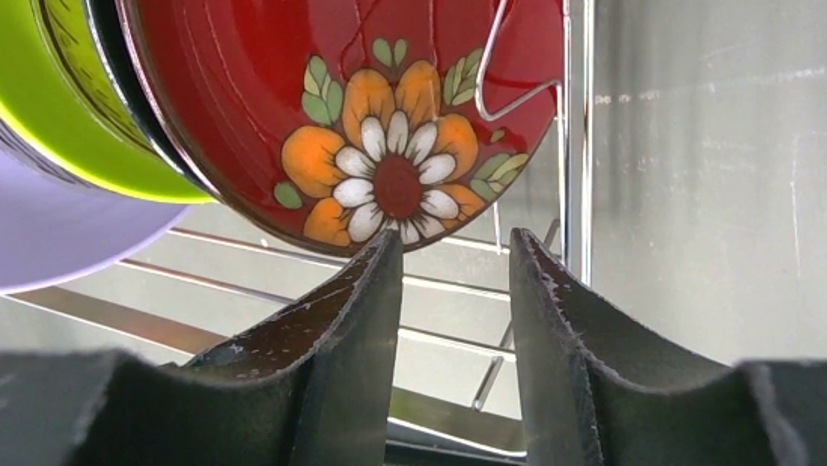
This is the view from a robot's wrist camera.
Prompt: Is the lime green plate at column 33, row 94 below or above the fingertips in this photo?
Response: above

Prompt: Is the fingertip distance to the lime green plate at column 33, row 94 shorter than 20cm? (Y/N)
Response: Y

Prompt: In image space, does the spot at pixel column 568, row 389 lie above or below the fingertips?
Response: below

